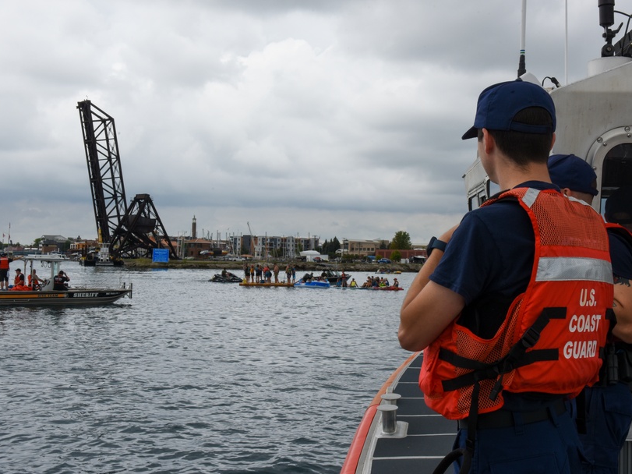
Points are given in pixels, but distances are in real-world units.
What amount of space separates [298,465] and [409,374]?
2.81 meters

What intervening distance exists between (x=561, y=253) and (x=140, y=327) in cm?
2375

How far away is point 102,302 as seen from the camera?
30573 millimetres

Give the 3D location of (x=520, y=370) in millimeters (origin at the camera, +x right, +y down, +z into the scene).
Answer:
(519, 339, 1635)

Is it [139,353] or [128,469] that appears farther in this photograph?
[139,353]

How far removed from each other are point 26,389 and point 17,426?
2933 mm

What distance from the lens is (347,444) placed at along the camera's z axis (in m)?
9.39

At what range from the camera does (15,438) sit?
9264 millimetres

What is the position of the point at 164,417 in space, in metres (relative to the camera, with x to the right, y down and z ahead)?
(-2.49, 2.97, 10.58)

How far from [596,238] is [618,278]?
62 centimetres

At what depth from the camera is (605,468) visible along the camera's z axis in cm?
231

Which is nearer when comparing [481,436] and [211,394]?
[481,436]

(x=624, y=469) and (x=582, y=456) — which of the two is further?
(x=624, y=469)

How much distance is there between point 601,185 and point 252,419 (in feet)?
27.9

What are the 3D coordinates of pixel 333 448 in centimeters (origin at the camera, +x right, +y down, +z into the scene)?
(24, 300, 914)

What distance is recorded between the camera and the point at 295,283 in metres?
61.4

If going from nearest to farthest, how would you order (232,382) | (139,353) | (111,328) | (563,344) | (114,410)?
(563,344)
(114,410)
(232,382)
(139,353)
(111,328)

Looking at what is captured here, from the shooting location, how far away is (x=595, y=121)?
10.5 ft

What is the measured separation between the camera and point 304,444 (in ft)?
30.4

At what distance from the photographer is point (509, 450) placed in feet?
5.38

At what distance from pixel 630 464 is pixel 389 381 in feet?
11.3

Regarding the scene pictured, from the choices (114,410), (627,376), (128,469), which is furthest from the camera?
(114,410)

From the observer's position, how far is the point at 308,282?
5989 centimetres
